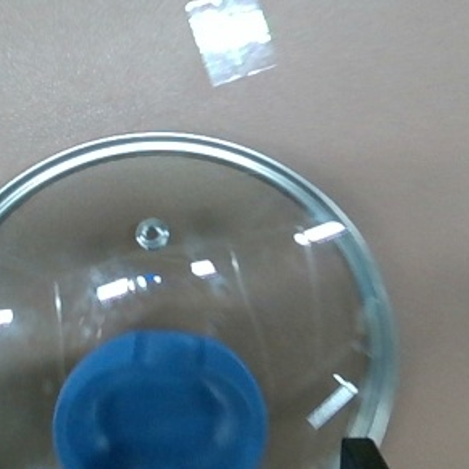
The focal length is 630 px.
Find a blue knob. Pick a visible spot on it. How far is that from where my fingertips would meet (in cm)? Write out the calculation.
Where the fingertips would meet: pixel (159, 449), depth: about 16.4 cm
Blue knob: pixel (161, 424), depth: about 18.9 cm
Forward = object depth - fingertip depth = 18.9 - 16.4 = 2.5 cm
Right of the fingertips: about -0.1 cm
Down from the fingertips: about 0.2 cm
Straight-line distance = sqrt(forward^2 + right^2 + down^2) = sqrt(2.5^2 + (-0.1)^2 + 0.2^2) = 2.5 cm
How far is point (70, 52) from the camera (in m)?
0.214
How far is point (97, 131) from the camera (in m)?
0.218
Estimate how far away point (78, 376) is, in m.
0.195
